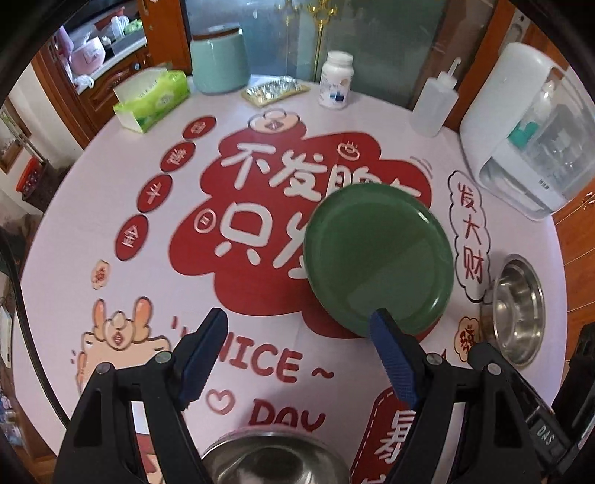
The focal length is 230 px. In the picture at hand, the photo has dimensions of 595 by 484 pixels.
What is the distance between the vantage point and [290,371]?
19.7 cm

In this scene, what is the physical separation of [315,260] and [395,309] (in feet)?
0.32

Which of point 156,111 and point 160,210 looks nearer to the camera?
point 160,210

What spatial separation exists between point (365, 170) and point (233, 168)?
0.18 m

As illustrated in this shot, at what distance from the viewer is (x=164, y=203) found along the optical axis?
255 mm

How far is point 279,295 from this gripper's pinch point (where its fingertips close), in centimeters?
9.5

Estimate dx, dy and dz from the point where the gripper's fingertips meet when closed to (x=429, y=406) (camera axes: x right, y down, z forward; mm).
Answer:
(42, 13, -80)

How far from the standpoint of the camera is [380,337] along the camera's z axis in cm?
9.9

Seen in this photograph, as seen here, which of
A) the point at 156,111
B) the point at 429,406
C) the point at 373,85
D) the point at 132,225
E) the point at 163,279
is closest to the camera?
the point at 429,406

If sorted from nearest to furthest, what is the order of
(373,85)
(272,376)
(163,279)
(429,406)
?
(429,406) → (272,376) → (163,279) → (373,85)

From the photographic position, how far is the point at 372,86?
0.38m

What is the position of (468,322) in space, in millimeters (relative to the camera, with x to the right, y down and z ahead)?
(215, 87, 217)

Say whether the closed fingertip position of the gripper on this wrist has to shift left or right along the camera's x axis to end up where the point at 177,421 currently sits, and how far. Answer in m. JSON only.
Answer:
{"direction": "left", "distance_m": 0.034}

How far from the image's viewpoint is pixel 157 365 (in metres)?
0.07

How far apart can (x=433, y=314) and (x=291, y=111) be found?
358mm

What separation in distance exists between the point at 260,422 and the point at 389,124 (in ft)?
1.53

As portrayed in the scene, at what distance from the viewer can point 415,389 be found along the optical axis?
6.2 centimetres

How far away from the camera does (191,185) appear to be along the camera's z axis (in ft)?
0.87

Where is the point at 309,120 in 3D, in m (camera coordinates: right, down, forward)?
(0.022, -0.209, 0.320)

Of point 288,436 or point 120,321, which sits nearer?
point 288,436

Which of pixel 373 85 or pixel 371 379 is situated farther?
pixel 373 85

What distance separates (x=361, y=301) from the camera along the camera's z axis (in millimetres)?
220

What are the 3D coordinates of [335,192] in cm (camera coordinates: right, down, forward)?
(4.4, -6.7, 24.5)

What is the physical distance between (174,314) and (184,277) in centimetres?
4.0

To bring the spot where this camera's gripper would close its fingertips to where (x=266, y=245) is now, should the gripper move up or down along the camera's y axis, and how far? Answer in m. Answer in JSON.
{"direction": "up", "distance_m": 0.043}

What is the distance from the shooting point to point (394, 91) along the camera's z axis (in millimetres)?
369

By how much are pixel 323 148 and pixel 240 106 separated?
6.97 inches
